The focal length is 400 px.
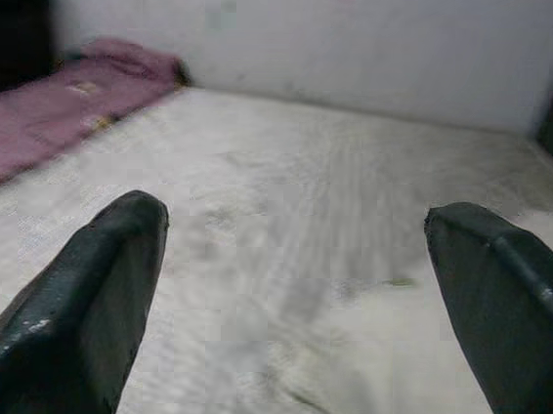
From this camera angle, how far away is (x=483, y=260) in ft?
0.262

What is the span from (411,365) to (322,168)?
0.667 meters

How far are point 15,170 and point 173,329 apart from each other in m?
0.596

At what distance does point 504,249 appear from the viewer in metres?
0.075

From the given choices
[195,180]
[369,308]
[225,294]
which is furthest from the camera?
[195,180]

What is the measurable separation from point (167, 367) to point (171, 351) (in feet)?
0.081

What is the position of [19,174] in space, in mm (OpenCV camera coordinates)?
(-576, -73, 871)

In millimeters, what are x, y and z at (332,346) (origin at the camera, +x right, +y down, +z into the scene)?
(63, 159, 459)

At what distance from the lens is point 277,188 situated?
898 millimetres

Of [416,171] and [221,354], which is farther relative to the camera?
[416,171]

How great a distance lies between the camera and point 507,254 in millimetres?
74

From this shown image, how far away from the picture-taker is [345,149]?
44.01 inches

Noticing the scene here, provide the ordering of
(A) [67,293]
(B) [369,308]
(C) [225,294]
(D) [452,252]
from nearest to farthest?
1. (A) [67,293]
2. (D) [452,252]
3. (B) [369,308]
4. (C) [225,294]

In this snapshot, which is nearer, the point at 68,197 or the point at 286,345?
the point at 286,345

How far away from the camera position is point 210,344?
1.746ft

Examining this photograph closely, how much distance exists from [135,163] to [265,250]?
43.9 cm

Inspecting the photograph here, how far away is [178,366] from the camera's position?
0.499 metres

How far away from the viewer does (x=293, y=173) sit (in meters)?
0.968

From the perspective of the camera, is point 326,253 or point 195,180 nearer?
point 326,253

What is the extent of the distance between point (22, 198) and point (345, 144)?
81.4 cm

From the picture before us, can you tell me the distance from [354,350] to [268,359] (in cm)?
13.6

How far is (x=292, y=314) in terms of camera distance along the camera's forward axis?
0.589 meters

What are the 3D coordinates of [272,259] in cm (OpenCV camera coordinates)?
(-0.9, 9.1, 69.1)
